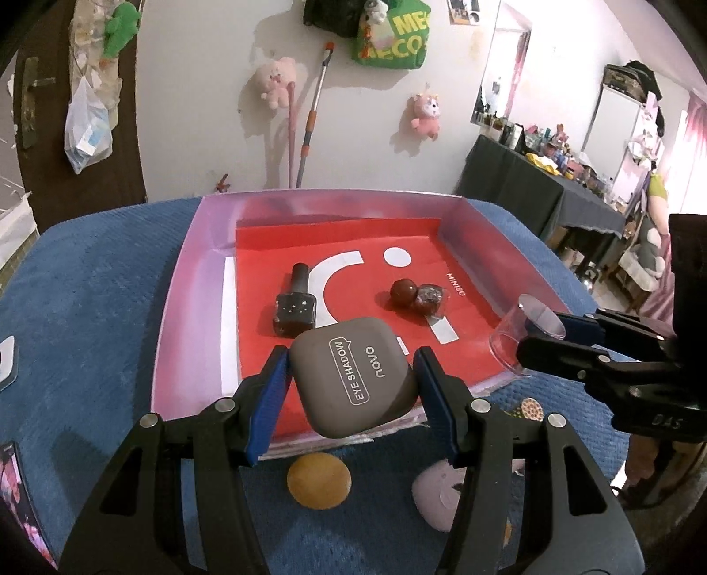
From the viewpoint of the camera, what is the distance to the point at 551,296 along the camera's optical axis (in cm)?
21.3

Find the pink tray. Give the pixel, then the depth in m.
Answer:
(195, 274), 0.209 m

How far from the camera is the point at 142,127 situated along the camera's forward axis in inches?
33.02

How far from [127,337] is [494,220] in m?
0.583

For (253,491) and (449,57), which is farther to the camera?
(449,57)

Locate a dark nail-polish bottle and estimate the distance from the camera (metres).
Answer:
(295,305), 0.217 metres

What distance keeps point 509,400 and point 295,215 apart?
0.921ft

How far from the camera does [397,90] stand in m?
1.070

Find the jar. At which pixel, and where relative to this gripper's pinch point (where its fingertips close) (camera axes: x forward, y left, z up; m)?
[418, 297], offset (0.117, -0.063, 0.021)

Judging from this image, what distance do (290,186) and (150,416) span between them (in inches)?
51.11

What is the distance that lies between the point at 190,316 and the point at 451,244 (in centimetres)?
31.6

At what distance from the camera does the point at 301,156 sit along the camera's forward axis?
1.065 metres

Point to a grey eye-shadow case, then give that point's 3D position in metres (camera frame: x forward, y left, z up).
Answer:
(354, 376), at (0.101, -0.001, -0.036)

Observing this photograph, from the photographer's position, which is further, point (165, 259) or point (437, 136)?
point (437, 136)

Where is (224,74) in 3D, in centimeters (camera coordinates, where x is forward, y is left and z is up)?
(83.0, 54.7, 90.1)

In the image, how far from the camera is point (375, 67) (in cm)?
91.2

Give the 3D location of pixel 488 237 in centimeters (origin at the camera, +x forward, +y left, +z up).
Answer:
(29.5, -16.4, 5.5)

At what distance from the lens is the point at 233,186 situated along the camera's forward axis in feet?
4.054

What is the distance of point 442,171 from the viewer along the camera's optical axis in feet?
4.783

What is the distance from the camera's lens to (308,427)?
164mm

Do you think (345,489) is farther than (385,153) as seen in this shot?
No
